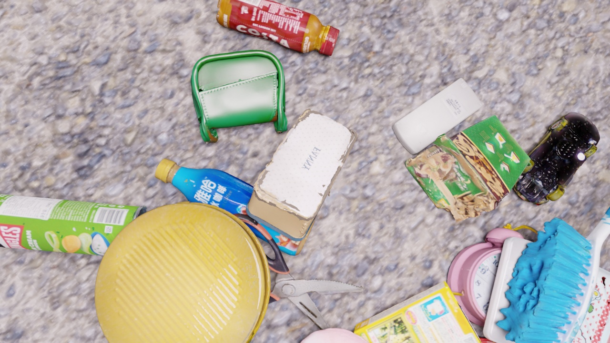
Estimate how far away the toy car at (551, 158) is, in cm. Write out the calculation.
Edge pixels: (587, 117), (524, 200)
True size ≈ 15.3 cm
Size in pixels = sqrt((587 - 524)^2 + (200 - 117)^2) = 104 px
Focal length ≈ 440 px
Distance from the camera = focal length * true size / size in pixels = 440 * 15.3 / 104 = 64.7 cm
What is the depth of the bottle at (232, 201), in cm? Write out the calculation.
Edge pixels: (161, 161), (306, 239)
True size ≈ 22.2 cm
Size in pixels = sqrt((306 - 161)^2 + (239 - 161)^2) = 165 px
Distance from the camera = focal length * true size / size in pixels = 440 * 22.2 / 165 = 59.2 cm
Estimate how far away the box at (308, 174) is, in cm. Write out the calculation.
Edge pixels: (328, 117), (270, 227)
True size ≈ 16.2 cm
Size in pixels = sqrt((328 - 270)^2 + (227 - 117)^2) = 124 px
Distance from the camera = focal length * true size / size in pixels = 440 * 16.2 / 124 = 57.5 cm
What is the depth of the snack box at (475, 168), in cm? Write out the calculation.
Edge pixels: (430, 199), (511, 136)
True size ≈ 14.3 cm
Size in pixels = sqrt((511 - 430)^2 + (199 - 136)^2) = 103 px
Distance from the camera = focal length * true size / size in pixels = 440 * 14.3 / 103 = 61.1 cm
